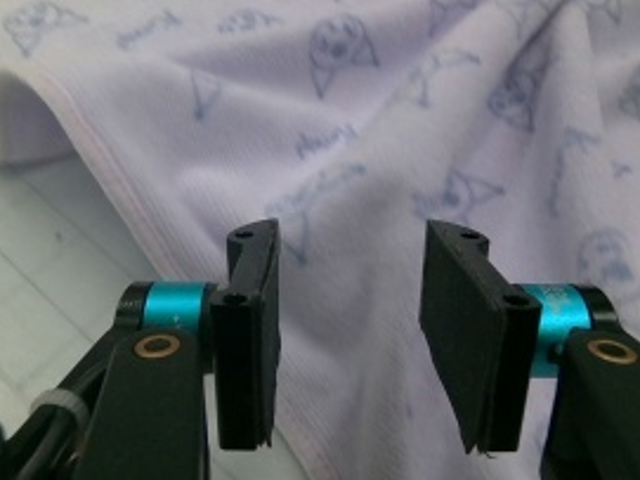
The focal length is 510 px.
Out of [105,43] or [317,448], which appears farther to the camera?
[105,43]

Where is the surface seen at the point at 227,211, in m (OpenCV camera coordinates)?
(-0.025, -0.008, 0.139)

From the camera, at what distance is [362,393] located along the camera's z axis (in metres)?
0.107

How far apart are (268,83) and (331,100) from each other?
2.3 centimetres

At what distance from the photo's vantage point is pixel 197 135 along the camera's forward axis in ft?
0.504

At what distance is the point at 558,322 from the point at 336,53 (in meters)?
0.136

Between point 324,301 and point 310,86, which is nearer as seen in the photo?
point 324,301

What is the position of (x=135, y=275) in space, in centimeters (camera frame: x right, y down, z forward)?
(-5.2, 1.0, 14.3)

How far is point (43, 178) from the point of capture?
0.515 feet

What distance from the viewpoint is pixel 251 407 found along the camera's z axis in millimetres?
73

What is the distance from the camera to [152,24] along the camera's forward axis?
194mm

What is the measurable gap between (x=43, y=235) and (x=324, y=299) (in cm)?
8.8

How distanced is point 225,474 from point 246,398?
2.32 inches

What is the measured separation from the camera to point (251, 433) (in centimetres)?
7.4

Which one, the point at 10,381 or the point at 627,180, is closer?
the point at 10,381

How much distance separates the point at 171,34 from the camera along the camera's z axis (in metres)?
0.192

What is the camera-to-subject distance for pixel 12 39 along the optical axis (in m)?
0.185

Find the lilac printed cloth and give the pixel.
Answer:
(464, 109)
